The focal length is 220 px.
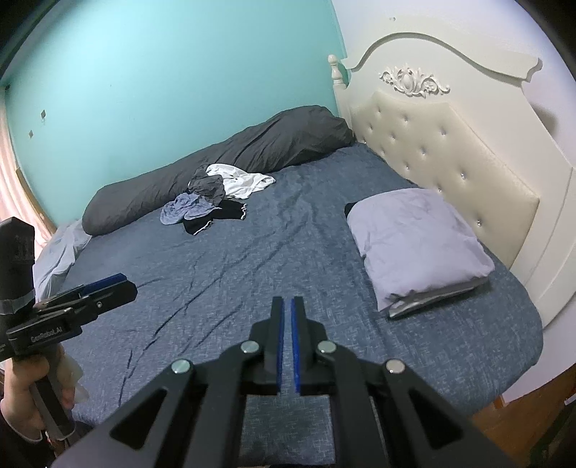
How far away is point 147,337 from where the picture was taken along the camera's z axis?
1.740 ft

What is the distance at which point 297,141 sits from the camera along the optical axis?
1.014m

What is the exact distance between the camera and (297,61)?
94.7 cm

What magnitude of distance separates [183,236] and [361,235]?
0.719m

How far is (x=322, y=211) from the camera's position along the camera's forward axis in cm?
77.0

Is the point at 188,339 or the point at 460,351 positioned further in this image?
the point at 188,339

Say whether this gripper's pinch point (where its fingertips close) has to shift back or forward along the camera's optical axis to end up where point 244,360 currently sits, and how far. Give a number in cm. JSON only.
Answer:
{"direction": "back", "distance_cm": 5.6}

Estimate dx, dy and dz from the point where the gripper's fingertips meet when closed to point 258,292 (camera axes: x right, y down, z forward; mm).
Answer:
(-78, 73, 453)

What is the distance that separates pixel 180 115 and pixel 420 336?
153.0cm

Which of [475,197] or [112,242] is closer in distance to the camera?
[475,197]

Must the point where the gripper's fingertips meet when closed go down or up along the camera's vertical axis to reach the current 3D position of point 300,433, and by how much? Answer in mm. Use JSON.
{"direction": "down", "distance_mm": 275}

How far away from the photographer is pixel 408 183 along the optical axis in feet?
2.438

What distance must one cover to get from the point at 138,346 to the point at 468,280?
0.832 metres

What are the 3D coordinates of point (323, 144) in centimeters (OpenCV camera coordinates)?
(18.0, -53.8, 102.1)

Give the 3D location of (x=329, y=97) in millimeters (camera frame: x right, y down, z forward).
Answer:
(260, -948, 1118)

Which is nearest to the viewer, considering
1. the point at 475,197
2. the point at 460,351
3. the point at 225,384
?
the point at 225,384

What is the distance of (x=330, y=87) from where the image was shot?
1.074m

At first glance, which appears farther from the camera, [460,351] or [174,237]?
[174,237]

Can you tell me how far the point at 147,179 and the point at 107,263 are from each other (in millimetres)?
561

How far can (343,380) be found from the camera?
0.063m

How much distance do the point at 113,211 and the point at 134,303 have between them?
0.813 metres

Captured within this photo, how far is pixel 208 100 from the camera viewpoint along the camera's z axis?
1.046m

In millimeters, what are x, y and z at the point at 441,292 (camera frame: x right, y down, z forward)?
(282, 74, 331)

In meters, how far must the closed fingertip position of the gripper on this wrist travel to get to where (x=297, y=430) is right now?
0.318

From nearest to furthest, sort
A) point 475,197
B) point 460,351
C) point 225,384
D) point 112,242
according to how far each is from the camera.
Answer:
1. point 225,384
2. point 460,351
3. point 475,197
4. point 112,242

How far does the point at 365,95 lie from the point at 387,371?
1132 millimetres

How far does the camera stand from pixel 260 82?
1.022 meters
